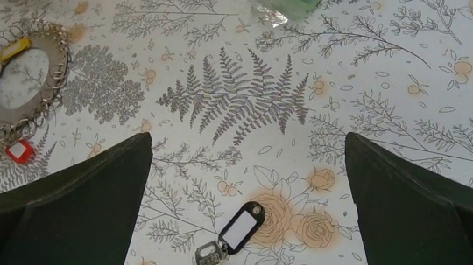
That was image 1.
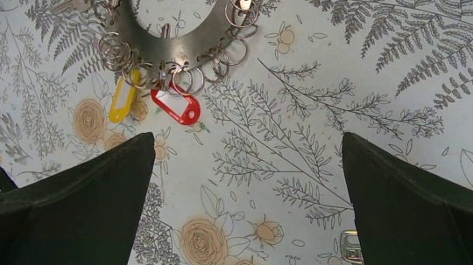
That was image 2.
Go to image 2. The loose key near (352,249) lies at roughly 0.213 m from the camera.
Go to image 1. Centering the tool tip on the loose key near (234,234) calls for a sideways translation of 0.012 m left.
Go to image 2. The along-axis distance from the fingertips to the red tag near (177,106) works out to 0.083 m.
